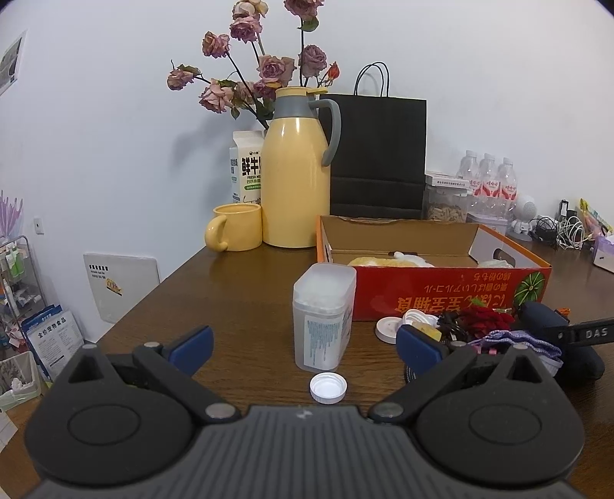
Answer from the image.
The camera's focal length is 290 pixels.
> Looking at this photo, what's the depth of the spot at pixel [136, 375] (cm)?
approx. 8.0 cm
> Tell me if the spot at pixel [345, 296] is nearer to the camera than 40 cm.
yep
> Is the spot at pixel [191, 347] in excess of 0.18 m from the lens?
nope
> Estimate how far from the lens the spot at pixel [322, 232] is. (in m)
approx. 0.445 m
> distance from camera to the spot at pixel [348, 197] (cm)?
approx. 65.1 cm
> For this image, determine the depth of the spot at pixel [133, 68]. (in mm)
approx. 680 mm
